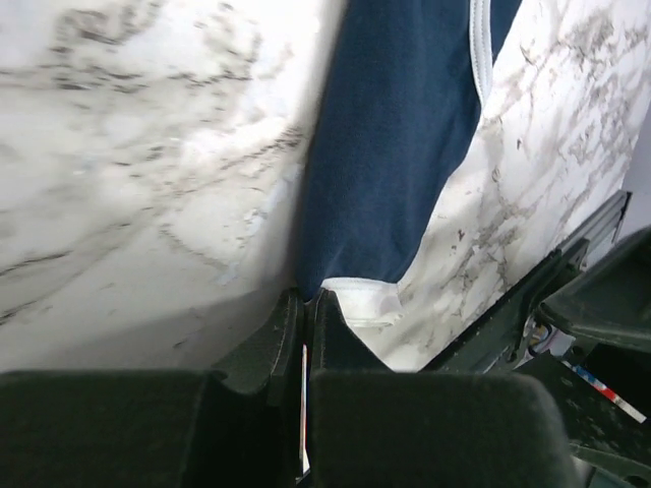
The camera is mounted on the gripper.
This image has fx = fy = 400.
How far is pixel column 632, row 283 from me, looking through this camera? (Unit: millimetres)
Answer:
About 158 millimetres.
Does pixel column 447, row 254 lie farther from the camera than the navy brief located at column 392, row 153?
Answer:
Yes
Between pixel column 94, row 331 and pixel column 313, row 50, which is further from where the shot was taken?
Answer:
Pixel column 313, row 50 is the more distant one.
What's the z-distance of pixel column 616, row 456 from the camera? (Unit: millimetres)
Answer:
172 millimetres.
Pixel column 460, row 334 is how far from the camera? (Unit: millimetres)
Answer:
330 millimetres from the camera.
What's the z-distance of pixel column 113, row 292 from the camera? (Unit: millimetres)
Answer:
About 104 millimetres from the camera.
